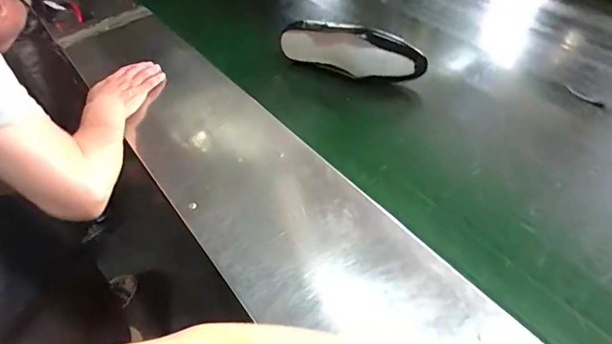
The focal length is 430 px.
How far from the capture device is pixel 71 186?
1.704 feet

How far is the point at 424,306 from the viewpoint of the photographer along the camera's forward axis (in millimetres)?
487

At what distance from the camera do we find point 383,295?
49.7cm

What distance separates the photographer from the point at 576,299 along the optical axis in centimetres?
50.6

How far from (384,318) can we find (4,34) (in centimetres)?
69.7

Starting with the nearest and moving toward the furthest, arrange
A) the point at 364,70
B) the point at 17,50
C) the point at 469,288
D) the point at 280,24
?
1. the point at 469,288
2. the point at 364,70
3. the point at 280,24
4. the point at 17,50

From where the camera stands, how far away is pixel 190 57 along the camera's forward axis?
888 millimetres

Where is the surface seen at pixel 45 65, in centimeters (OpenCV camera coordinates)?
(-82.5, -33.7, 133.7)

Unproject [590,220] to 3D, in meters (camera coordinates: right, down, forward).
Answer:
(0.374, 0.064, 0.568)

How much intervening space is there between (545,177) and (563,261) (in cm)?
12.9

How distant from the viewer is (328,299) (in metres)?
0.50

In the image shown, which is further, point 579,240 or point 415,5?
point 415,5

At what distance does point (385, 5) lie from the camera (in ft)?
3.38

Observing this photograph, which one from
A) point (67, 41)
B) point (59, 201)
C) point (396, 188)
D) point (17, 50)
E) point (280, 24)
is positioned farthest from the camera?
point (17, 50)

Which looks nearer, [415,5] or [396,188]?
[396,188]

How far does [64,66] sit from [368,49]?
3.474 ft

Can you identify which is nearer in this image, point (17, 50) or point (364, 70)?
point (364, 70)

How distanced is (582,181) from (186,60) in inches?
29.12

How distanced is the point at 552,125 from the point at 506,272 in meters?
0.30

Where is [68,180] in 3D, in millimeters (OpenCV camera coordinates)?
(-287, 10, 510)

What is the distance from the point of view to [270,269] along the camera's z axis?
0.53 metres

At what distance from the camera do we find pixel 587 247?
0.55 metres

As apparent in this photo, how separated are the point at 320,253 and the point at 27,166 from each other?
0.37m
